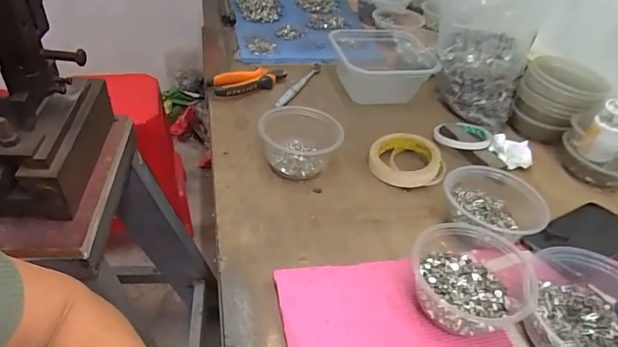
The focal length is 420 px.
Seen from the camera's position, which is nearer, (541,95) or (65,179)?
(65,179)

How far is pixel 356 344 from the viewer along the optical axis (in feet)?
1.301

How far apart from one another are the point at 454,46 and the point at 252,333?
59.8 centimetres

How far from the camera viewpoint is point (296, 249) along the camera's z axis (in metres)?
0.487

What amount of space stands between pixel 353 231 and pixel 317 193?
75mm

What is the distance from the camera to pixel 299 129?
61.5cm

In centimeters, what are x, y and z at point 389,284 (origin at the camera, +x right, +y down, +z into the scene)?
(8.6, 12.1, 45.4)

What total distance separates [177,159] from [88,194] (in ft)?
2.825

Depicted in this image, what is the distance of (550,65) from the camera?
0.709 metres

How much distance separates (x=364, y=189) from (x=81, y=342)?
389mm

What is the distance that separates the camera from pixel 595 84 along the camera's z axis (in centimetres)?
69.2

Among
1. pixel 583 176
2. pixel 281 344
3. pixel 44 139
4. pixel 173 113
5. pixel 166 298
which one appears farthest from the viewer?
pixel 173 113

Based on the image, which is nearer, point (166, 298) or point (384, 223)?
point (384, 223)

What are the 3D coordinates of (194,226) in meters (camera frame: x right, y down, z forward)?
(-0.393, 0.183, 1.405)

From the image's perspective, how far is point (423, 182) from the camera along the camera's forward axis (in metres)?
0.585

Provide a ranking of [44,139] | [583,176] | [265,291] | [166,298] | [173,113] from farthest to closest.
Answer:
[173,113] → [166,298] → [583,176] → [44,139] → [265,291]

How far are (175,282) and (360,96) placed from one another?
684mm

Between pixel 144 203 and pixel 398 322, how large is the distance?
0.606 metres

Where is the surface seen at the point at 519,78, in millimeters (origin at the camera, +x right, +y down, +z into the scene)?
(355, -160, 726)

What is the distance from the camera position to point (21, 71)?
0.483 m

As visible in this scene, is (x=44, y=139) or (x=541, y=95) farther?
(x=541, y=95)

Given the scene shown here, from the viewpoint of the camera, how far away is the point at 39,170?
478 mm

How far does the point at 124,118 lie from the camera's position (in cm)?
69.9
